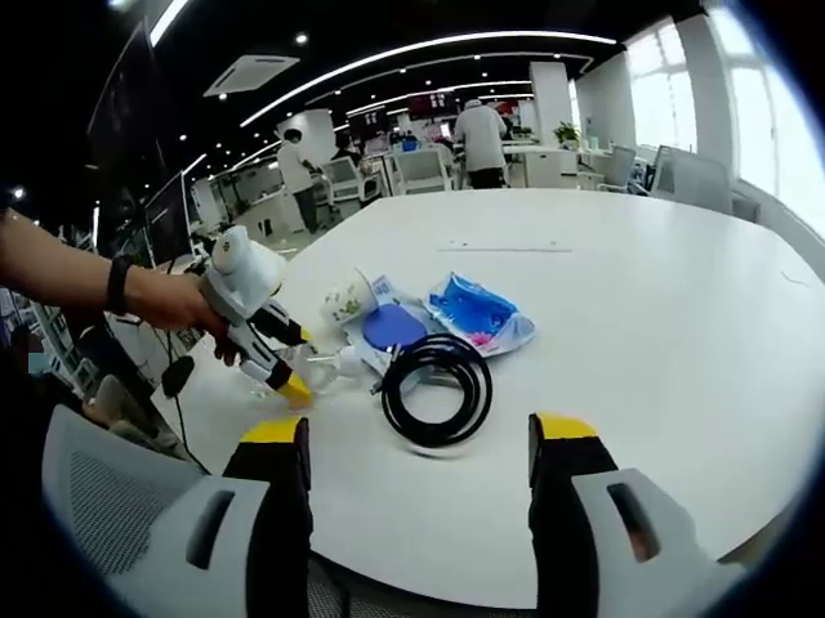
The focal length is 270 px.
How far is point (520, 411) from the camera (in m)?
0.245
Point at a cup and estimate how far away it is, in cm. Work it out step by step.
Pixel: (351, 301)
Edges: (329, 322), (369, 284)
Size in the image = sqrt((369 - 329)^2 + (322 - 284)^2) = 55 px
True size ≈ 8.0 cm
Distance from the camera = focal length * true size / size in the image = 270 * 8.0 / 55 = 39.3 cm
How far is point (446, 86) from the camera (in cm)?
445.7
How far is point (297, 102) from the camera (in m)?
4.127
